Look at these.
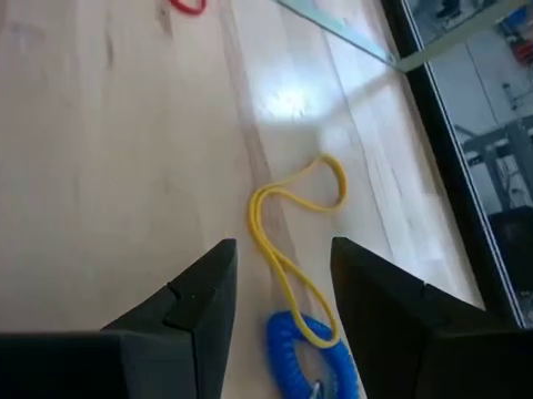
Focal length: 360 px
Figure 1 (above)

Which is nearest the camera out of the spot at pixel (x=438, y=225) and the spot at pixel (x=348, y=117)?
The spot at pixel (x=348, y=117).
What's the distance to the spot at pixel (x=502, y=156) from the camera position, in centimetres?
246.6 centimetres.
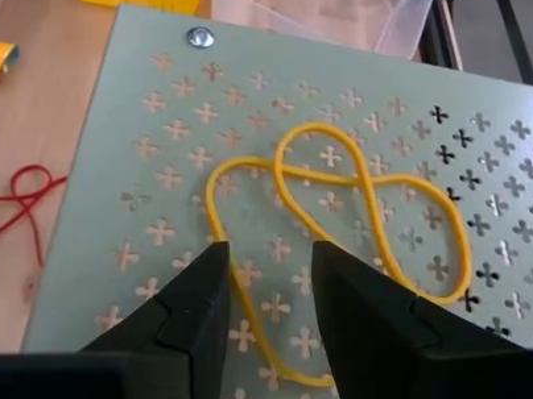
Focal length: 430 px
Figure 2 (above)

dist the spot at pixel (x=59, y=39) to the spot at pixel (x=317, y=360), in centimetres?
30.5 centimetres.
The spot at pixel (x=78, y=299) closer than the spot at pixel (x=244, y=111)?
Yes.
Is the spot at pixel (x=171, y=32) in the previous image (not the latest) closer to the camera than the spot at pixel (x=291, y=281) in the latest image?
No.
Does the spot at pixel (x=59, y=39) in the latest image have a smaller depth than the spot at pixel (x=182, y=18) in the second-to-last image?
No.
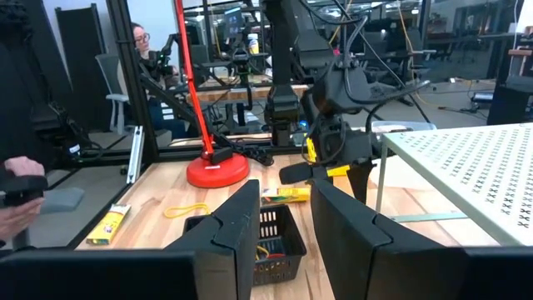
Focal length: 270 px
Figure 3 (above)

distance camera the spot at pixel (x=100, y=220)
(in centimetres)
50.3 centimetres.
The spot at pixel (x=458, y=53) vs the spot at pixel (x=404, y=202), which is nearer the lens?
The spot at pixel (x=404, y=202).
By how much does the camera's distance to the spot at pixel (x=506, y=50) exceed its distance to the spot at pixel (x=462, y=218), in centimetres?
261.3 centimetres.
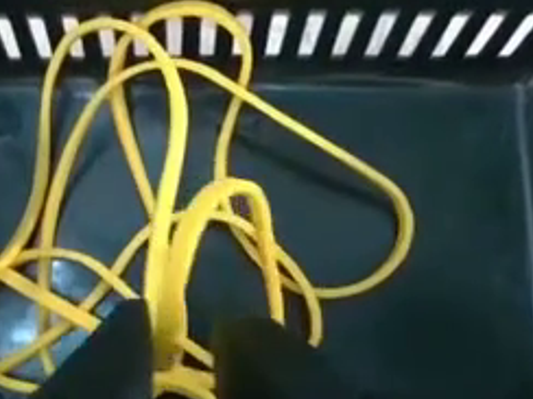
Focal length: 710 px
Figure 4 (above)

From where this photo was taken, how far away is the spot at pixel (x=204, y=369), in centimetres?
14.4 centimetres.
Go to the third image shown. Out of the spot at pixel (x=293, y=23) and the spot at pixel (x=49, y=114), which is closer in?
The spot at pixel (x=293, y=23).
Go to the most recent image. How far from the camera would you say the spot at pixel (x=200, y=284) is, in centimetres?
14.9 centimetres.
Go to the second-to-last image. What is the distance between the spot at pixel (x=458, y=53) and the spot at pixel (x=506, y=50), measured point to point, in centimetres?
123.7 centimetres.
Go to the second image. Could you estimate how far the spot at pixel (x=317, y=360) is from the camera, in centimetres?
10.6 centimetres.
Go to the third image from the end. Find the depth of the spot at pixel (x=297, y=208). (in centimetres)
11.9 centimetres.
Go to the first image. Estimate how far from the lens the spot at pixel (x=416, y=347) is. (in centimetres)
6.4 centimetres.
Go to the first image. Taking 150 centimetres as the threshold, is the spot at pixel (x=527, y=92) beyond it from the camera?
Yes.
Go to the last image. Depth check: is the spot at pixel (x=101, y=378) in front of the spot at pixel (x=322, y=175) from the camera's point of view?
Yes.
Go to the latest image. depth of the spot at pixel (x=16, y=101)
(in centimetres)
15.2 centimetres.
